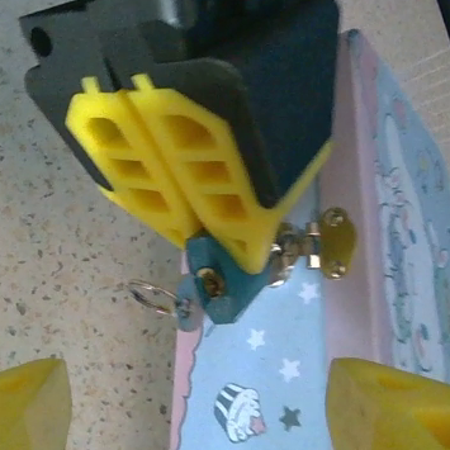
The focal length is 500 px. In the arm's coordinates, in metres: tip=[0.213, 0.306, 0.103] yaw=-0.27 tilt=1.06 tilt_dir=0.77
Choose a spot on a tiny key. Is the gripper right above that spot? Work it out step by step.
Tiny key: at (186, 307)
Where the gripper would land: (1, 392)
Gap right in the image ≈ 0.019 m
Gap up in the image ≈ 0.020 m
Image right, in the arm's axes = (cos(yaw), sin(yaw)) = (cos(-0.27), sin(-0.27)) = (0.964, -0.267)
Image up, in the arm's axes = (-sin(yaw), cos(yaw)) = (0.267, 0.964)
Move = gap right * image right + gap up * image up = 0.019 * (0.964, -0.267) + 0.020 * (0.267, 0.964) = (0.024, 0.014) m
Target = tip + move = (0.213, 0.306) + (0.024, 0.014) = (0.237, 0.320) m
Distance to move = sqrt(0.024^2 + 0.014^2) = 0.028 m
Lined up (within 0.02 m)? 0.028 >= 0.02, so no
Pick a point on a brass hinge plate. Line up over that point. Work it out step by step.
Brass hinge plate: at (331, 241)
Where the gripper would land: (1, 392)
Gap right in the image ≈ 0.068 m
Gap up in the image ≈ 0.045 m
Image right, in the arm's axes = (cos(yaw), sin(yaw)) = (cos(-0.27), sin(-0.27)) = (0.964, -0.267)
Image up, in the arm's axes = (-sin(yaw), cos(yaw)) = (0.267, 0.964)
Move = gap right * image right + gap up * image up = 0.068 * (0.964, -0.267) + 0.045 * (0.267, 0.964) = (0.078, 0.025) m
Target = tip + move = (0.213, 0.306) + (0.078, 0.025) = (0.291, 0.331) m
Distance to move = sqrt(0.078^2 + 0.025^2) = 0.082 m
Lined up to begin with (within 0.02 m)? 0.082 >= 0.02, so no
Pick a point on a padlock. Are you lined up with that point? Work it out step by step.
Padlock: at (228, 285)
Where the gripper would land: (1, 392)
Gap right in the image ≈ 0.024 m
Gap up in the image ≈ 0.024 m
Image right, in the arm's axes = (cos(yaw), sin(yaw)) = (cos(-0.27), sin(-0.27)) = (0.964, -0.267)
Image up, in the arm's axes = (-sin(yaw), cos(yaw)) = (0.267, 0.964)
Move = gap right * image right + gap up * image up = 0.024 * (0.964, -0.267) + 0.024 * (0.267, 0.964) = (0.030, 0.017) m
Target = tip + move = (0.213, 0.306) + (0.030, 0.017) = (0.243, 0.323) m
Distance to move = sqrt(0.030^2 + 0.017^2) = 0.034 m
Lined up (within 0.02 m)? 0.034 >= 0.02, so no
